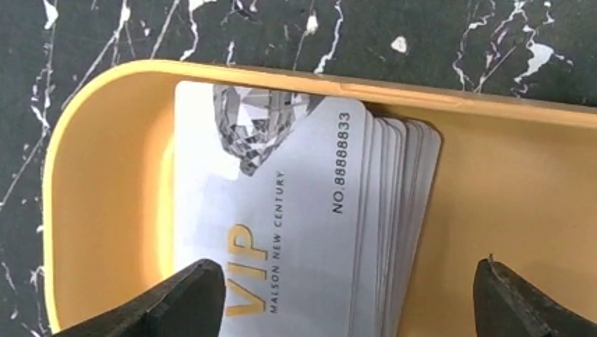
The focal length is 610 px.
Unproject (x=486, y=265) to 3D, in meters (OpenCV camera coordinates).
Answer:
(0.043, 0.022, 0.133)

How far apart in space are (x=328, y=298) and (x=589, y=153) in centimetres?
7.5

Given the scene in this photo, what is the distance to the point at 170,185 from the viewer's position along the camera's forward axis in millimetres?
194

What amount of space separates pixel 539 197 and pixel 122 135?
4.52 inches

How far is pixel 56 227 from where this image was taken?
17.0cm

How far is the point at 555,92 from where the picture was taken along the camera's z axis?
0.15 m

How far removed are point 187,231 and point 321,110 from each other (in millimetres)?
53

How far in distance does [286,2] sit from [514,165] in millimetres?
79

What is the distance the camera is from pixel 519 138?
5.89 inches

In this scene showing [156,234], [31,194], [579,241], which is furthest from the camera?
[31,194]

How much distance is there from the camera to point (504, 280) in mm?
114

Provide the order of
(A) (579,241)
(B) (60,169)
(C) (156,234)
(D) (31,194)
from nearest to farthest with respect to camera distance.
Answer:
(A) (579,241), (B) (60,169), (C) (156,234), (D) (31,194)

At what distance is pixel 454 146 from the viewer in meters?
0.16

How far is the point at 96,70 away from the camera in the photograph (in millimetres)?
212

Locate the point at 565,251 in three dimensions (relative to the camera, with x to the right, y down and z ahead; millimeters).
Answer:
(69, 21, 148)

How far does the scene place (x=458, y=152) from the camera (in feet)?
0.52

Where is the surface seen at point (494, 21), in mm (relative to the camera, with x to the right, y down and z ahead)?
(50, -38, 152)

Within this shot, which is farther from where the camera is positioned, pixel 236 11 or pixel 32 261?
pixel 32 261

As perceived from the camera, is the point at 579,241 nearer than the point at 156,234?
Yes

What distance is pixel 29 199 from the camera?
23.5cm

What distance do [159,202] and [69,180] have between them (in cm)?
3.3

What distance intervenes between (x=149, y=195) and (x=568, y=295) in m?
0.13

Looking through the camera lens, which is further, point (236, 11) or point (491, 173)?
point (236, 11)
